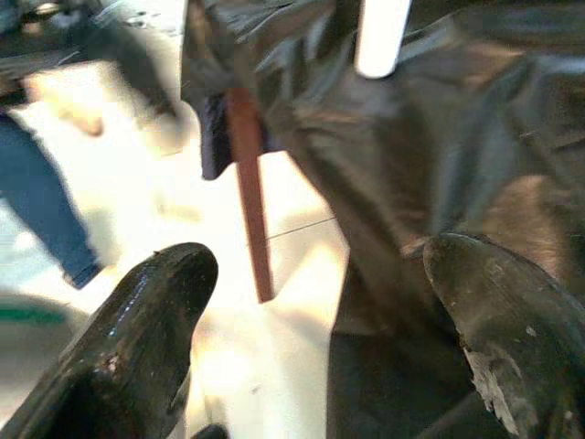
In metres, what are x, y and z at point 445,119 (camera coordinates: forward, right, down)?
(0.223, 0.091, -0.057)

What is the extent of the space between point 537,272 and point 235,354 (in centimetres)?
82.8

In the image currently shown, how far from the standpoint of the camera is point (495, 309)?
0.074m

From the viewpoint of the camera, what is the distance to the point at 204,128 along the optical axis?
0.561 metres

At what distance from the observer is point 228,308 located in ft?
2.962

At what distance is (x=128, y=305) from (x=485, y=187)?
17.5cm

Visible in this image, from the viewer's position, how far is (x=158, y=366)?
0.224ft

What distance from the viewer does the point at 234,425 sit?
0.716 m

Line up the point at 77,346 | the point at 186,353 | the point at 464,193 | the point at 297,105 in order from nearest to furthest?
the point at 77,346, the point at 186,353, the point at 464,193, the point at 297,105

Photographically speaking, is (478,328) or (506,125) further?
(506,125)

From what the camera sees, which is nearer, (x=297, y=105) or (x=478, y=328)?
(x=478, y=328)

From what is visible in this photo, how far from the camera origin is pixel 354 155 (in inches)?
8.62

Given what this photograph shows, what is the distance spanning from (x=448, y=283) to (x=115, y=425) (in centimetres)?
7.8

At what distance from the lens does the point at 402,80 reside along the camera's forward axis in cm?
24.9

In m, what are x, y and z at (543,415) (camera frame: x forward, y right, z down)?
(0.063, 0.043, 0.035)

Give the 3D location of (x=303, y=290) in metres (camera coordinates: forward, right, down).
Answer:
(0.948, 0.021, 0.199)

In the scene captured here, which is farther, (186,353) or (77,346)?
(186,353)

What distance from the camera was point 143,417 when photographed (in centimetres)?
6.4

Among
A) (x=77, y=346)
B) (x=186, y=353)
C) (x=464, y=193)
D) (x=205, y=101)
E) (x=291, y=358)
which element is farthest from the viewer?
(x=291, y=358)

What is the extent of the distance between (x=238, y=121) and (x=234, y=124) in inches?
0.48

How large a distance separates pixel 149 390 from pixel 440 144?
19.5 cm

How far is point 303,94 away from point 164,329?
0.715 ft

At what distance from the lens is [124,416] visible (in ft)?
0.199
